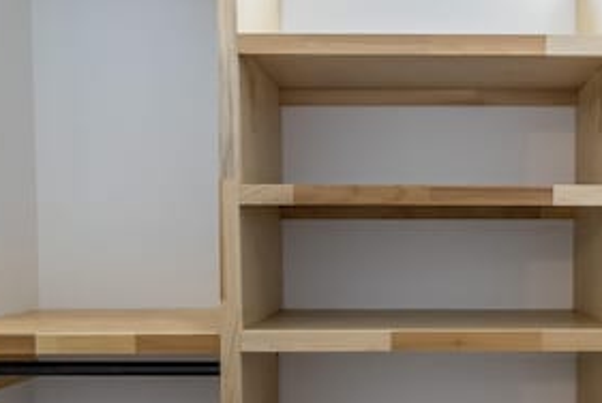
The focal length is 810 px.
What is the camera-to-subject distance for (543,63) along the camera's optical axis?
136 centimetres

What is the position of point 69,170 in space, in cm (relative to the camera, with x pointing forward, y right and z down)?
(184, -48, -6)

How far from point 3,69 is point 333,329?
874 mm

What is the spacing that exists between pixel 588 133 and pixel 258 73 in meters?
0.64

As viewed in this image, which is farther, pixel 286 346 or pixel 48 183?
pixel 48 183

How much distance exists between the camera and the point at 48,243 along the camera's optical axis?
1.84m

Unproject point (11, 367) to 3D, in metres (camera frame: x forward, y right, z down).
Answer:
(1.52, -0.51, 0.30)

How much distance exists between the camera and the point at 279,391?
1.73m

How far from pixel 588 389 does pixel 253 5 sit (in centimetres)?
96

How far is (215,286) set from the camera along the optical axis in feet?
5.89

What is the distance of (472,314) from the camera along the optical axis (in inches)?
63.7

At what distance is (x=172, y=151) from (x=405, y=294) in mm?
585

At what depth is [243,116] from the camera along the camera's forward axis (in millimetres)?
1375

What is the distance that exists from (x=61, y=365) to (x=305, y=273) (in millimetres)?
511

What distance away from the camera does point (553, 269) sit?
167cm

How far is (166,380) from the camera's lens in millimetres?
1801

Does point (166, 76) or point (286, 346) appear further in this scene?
point (166, 76)

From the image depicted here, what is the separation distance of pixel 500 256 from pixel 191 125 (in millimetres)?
715

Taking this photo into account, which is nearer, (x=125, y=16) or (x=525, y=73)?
(x=525, y=73)

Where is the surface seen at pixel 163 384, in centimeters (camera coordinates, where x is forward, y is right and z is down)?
(180, -29, 40)

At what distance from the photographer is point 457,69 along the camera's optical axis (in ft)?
4.83
